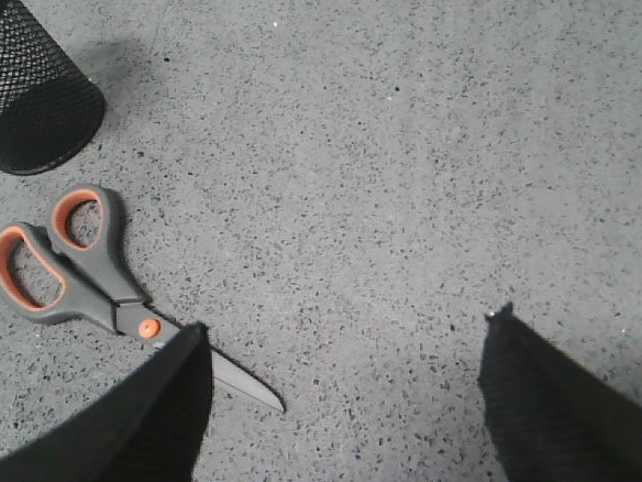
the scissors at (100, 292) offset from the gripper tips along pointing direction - 15.7 cm
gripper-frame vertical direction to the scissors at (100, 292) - Down
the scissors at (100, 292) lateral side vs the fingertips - Left
